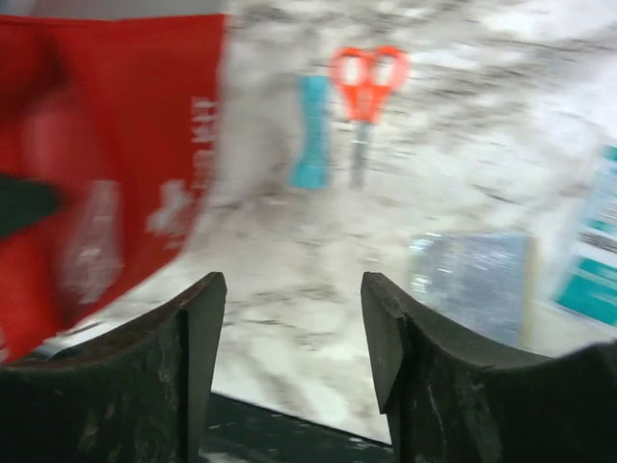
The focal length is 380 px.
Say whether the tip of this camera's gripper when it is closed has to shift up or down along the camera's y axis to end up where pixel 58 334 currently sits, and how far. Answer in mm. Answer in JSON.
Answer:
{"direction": "down", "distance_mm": 39}

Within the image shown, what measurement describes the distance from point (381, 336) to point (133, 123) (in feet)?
0.466

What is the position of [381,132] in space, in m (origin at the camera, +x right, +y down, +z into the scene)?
(0.046, -0.065, 0.246)

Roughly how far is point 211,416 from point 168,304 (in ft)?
0.929

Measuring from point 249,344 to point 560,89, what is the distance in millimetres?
278

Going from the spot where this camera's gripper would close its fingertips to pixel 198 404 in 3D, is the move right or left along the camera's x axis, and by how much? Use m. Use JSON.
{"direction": "left", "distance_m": 0.026}

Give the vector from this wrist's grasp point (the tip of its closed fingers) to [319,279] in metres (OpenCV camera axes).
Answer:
(0.014, 0.016, 0.131)

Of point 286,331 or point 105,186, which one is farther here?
point 286,331

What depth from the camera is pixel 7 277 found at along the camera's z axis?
0.188 meters

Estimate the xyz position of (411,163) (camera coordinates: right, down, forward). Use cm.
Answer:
(6.4, -4.5, 24.2)

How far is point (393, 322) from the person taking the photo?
97 millimetres

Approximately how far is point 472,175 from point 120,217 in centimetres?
20.0

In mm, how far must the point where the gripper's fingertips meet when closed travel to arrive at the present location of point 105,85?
111

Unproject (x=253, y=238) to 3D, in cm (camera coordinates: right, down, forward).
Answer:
(-4.4, 0.4, 29.6)

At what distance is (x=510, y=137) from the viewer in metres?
0.219

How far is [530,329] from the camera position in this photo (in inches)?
9.18

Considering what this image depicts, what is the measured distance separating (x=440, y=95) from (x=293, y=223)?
12.9cm

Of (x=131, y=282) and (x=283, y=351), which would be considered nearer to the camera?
(x=131, y=282)

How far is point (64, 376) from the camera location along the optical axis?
5.0cm

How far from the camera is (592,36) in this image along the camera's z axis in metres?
0.197

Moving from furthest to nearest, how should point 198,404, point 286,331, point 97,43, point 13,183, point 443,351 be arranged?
point 286,331
point 13,183
point 97,43
point 198,404
point 443,351

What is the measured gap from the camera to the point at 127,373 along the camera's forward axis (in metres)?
0.067

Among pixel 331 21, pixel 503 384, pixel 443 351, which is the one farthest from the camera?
pixel 331 21

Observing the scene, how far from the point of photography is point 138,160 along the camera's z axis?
180 mm

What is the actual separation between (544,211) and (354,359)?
0.529 ft

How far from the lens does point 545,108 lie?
0.690 ft
